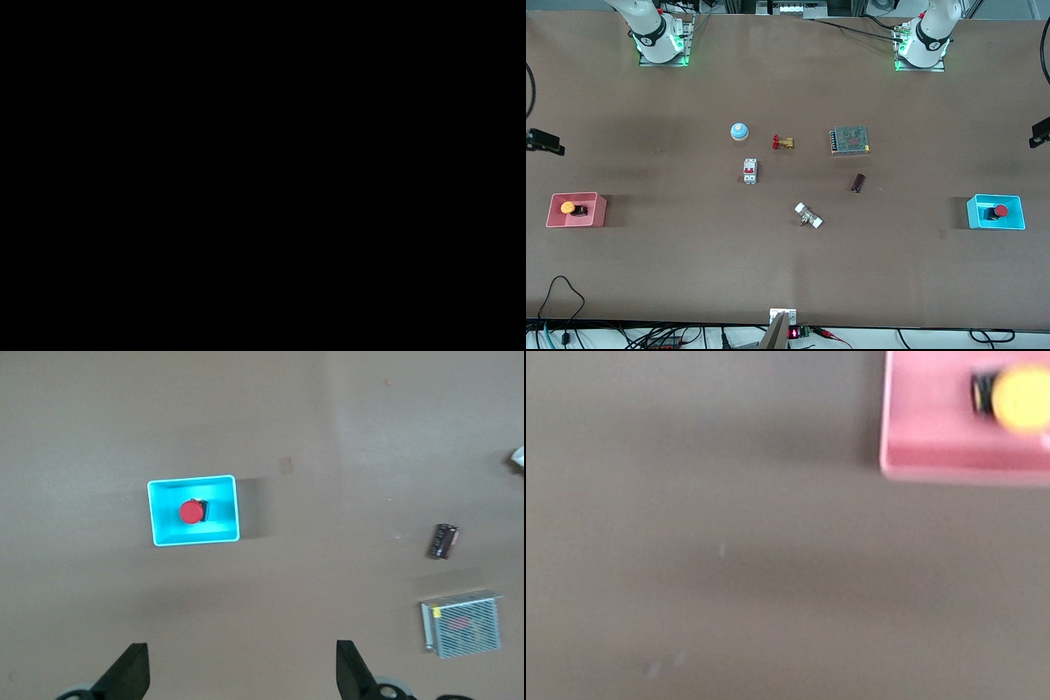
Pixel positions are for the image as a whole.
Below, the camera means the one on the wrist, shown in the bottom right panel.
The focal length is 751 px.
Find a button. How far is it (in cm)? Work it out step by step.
Position in the image: (1023, 398)
Opposite edges: (1026, 365), (1026, 435)
Size in pixels = 435 - 365 = 70 px
Real size: about 4.1 cm
Distance = focal length * real size / size in pixels = 751 * 4.1 / 70 = 44.0 cm
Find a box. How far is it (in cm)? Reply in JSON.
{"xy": [921, 379], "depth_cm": 51.1}
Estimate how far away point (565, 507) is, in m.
0.55
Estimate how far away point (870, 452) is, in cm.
52.6
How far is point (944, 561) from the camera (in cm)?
53.9
